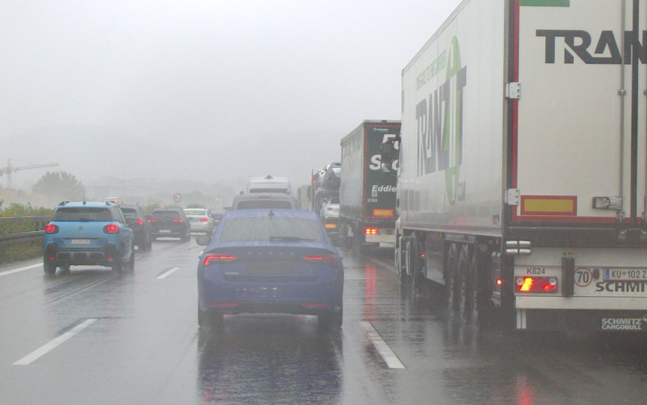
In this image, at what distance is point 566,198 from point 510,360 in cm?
168

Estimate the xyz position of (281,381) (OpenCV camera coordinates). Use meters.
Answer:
(-0.48, 2.02, 18.41)

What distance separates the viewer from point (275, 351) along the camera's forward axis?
60.5ft

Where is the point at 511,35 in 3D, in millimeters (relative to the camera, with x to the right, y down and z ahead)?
(1840, -1629, 15900)

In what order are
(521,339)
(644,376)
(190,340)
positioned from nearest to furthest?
1. (521,339)
2. (190,340)
3. (644,376)

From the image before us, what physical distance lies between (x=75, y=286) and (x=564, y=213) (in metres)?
27.7

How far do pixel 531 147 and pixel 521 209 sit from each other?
603mm

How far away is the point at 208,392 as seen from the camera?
18361 mm

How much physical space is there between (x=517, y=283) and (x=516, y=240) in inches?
17.2

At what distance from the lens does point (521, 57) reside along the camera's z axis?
1594 cm

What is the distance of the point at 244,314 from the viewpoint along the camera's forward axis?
1862 cm

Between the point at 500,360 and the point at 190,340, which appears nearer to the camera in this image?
the point at 500,360

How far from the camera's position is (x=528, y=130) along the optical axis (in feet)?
51.7

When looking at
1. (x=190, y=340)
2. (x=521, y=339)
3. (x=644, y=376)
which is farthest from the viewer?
(x=644, y=376)

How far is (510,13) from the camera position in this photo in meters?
16.0

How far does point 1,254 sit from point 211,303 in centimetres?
2239

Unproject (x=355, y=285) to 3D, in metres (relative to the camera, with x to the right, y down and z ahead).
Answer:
(0.38, 0.96, 18.71)

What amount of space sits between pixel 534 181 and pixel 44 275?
90.5ft

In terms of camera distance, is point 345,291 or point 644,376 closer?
point 345,291

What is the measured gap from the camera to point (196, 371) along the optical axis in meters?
18.3

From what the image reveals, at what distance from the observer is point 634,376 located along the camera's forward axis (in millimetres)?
40123

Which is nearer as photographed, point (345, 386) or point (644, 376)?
point (345, 386)

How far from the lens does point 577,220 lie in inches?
627
